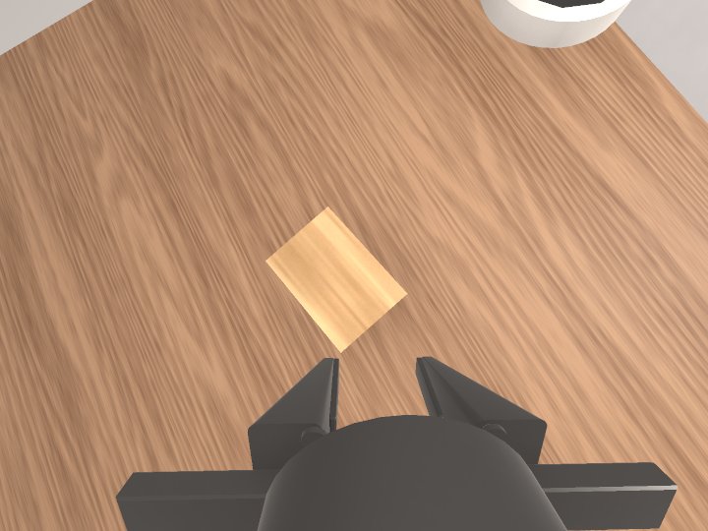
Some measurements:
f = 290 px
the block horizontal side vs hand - Left.
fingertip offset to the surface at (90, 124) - Left by 192 millimetres; up by 100 millimetres; forward by 139 millimetres.
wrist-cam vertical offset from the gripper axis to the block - Up by 20 millimetres.
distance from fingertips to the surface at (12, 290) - 251 millimetres.
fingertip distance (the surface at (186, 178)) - 175 millimetres.
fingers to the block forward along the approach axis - 40 millimetres.
